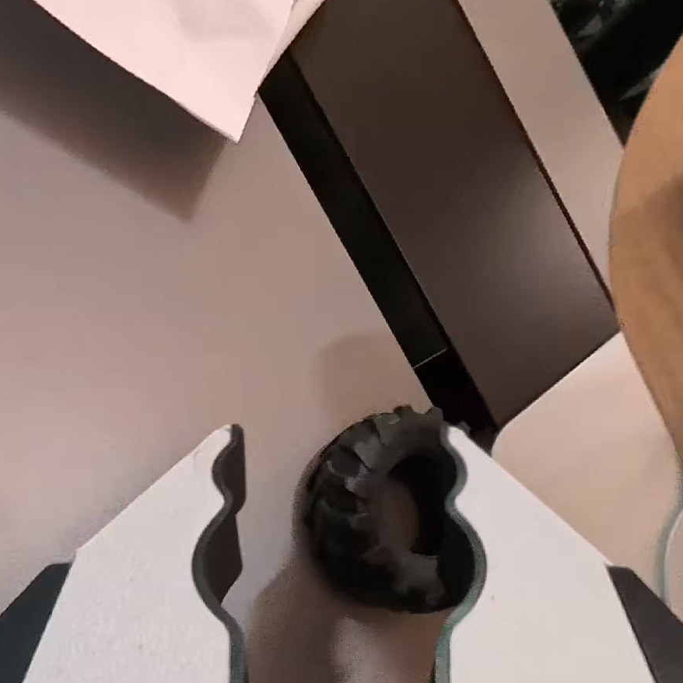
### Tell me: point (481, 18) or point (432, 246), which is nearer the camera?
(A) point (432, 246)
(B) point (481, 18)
A

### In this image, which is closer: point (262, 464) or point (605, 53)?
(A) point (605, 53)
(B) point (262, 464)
B

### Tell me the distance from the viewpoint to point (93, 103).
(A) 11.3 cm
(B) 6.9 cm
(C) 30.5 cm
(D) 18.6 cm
D

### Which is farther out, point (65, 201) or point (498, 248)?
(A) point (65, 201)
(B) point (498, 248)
B

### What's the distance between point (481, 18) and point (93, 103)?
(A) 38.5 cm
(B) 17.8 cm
B

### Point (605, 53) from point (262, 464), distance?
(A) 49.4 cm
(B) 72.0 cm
A

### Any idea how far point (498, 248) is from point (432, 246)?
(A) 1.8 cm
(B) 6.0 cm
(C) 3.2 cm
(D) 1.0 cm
C

